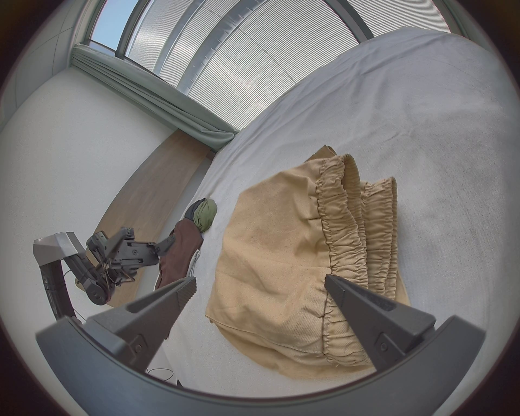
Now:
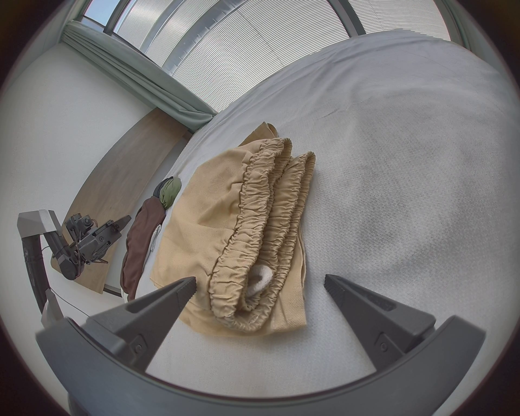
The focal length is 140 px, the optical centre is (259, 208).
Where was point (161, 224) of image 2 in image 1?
[199, 249]
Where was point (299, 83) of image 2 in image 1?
[335, 98]
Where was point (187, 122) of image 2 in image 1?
[210, 142]
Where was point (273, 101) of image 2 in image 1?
[312, 118]
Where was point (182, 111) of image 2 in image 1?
[204, 131]
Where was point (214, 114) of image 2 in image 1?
[236, 133]
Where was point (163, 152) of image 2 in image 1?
[188, 172]
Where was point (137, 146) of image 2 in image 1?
[163, 168]
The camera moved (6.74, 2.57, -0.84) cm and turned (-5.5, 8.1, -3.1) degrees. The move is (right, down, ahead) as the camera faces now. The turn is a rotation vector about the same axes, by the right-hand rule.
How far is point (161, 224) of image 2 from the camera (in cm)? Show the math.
Match in image 1: (199, 249)
Lens distortion: too large to triangulate
Estimated depth ≈ 39.6 cm
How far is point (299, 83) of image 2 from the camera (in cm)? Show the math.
Match in image 1: (335, 98)
Lens distortion: too large to triangulate
Estimated depth ≈ 28.1 cm
